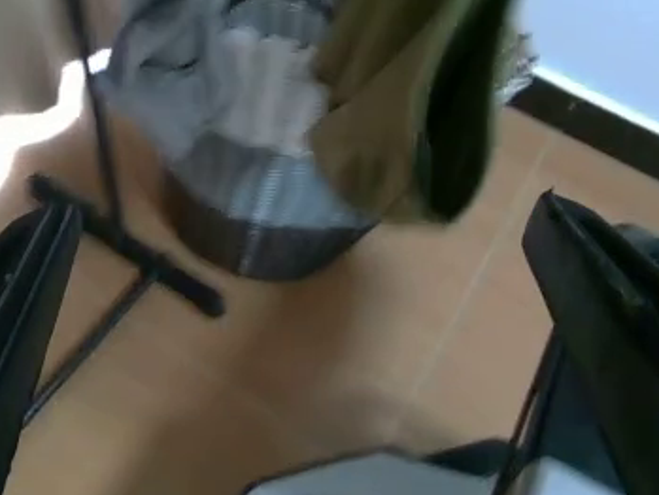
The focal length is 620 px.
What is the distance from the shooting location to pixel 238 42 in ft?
1.906

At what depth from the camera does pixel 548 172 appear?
47.12 inches

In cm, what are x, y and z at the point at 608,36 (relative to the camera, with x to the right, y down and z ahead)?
(48.6, -37.3, 114.0)

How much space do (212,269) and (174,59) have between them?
17.29 inches

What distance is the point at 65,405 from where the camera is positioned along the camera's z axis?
79.6 centimetres

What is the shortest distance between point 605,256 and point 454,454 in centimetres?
52.1

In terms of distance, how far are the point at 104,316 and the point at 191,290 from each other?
0.433ft

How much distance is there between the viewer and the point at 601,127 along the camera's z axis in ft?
3.988

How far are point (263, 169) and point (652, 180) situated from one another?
2.860 ft

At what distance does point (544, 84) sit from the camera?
4.011ft

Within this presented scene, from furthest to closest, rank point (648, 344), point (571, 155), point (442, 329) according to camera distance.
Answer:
point (571, 155) → point (442, 329) → point (648, 344)

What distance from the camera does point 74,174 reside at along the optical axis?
3.164ft

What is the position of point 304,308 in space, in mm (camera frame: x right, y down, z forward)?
(-43, 94, 954)

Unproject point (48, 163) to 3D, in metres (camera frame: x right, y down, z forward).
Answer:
(-0.470, -0.141, 0.967)

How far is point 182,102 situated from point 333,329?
46.9 cm

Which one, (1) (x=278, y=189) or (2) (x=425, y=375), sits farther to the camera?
(2) (x=425, y=375)

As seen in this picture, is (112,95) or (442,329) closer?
(112,95)

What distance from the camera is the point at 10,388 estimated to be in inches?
5.26

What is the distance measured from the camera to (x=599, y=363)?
0.550 feet

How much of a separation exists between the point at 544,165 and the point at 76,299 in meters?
0.877

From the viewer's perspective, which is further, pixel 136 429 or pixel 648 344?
pixel 136 429

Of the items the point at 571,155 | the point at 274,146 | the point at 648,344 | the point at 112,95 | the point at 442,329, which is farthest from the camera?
the point at 571,155

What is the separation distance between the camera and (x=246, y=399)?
2.837 feet
